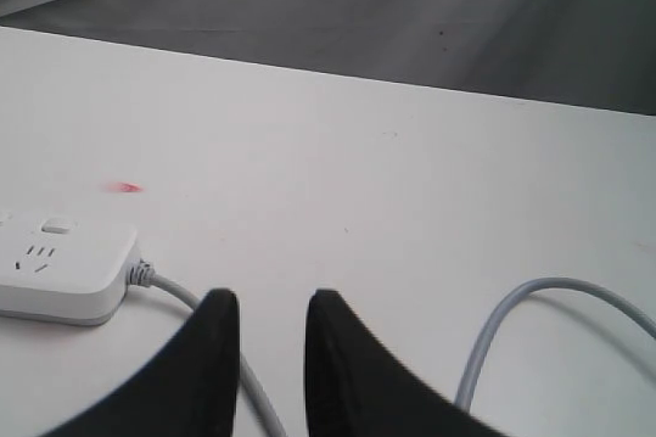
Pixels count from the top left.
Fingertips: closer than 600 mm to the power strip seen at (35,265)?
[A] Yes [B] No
A

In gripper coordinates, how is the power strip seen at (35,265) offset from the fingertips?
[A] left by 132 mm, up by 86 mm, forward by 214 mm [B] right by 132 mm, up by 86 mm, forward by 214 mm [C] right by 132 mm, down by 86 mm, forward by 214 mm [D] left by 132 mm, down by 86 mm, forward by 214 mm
D

